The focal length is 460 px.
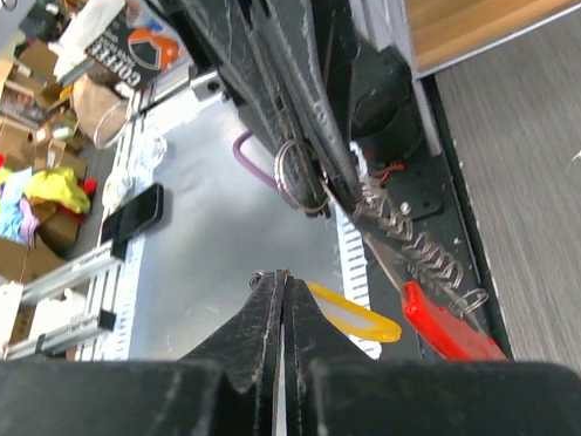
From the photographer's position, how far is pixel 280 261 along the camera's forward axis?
53.5cm

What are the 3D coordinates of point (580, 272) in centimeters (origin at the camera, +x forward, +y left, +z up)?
(35.5, -22.7, -4.3)

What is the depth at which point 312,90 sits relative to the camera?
0.149 m

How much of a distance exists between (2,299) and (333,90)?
849 mm

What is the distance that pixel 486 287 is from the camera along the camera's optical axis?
15.42 inches

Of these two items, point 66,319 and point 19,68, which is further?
point 19,68

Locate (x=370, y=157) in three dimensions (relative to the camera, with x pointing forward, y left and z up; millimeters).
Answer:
(490, -85, 64)

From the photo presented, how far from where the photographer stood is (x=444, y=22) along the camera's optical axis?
1.765 ft

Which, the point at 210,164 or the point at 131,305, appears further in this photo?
the point at 210,164

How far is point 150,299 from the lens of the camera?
64.0 centimetres

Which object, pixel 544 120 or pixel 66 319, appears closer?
pixel 544 120

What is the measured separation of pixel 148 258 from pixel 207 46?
21.68 inches

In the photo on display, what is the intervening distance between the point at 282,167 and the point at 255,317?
6.2 centimetres

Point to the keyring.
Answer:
(282, 170)

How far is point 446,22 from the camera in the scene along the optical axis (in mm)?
536

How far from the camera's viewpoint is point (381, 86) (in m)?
0.393

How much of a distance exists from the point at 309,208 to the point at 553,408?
0.408 ft

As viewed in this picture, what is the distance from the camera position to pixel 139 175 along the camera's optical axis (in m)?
0.805
